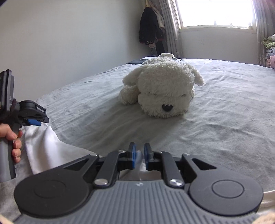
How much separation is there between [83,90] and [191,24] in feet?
7.563

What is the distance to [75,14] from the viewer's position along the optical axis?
122.5 centimetres

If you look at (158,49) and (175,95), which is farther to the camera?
(158,49)

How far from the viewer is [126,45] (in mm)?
1943

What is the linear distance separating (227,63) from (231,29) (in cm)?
133.5

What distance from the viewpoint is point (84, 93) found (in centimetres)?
57.2

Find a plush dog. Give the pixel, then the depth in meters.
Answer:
(161, 89), 0.245 meters

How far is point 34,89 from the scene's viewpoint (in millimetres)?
1179

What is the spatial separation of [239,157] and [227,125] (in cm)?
7.9

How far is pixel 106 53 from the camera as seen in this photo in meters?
1.740

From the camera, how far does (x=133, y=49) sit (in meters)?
2.070

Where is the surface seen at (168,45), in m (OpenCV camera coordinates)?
(0.546, -1.257, 2.056)

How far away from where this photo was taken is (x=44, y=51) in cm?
113.0

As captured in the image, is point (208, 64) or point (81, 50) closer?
point (208, 64)

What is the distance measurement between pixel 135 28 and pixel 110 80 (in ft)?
6.134

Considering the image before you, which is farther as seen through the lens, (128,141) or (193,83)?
(193,83)

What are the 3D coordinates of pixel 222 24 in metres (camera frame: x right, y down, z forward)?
(1.435, -1.533, 1.407)

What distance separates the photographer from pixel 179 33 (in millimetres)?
1928
